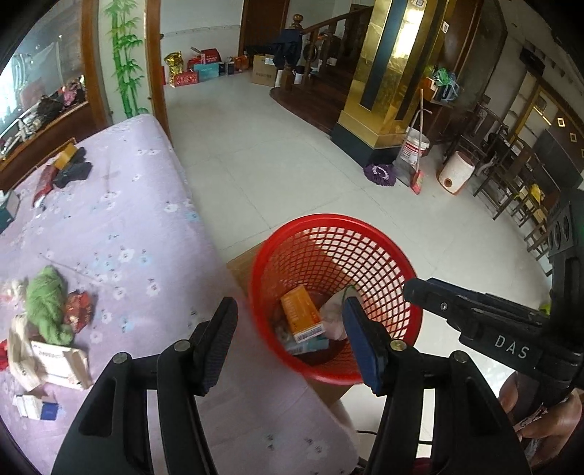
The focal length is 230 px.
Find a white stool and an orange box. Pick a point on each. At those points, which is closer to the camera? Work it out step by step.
White stool: at (456, 177), depth ~ 173.6 cm
Orange box: at (301, 312), depth ~ 33.2 cm
Comparison: 33.2 < 173.6
Answer: orange box
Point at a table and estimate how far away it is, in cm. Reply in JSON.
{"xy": [120, 234], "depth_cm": 26.3}
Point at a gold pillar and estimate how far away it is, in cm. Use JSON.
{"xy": [387, 73], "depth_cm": 115.4}
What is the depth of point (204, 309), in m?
0.222
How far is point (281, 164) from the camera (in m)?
1.629
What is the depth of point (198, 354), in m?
0.073
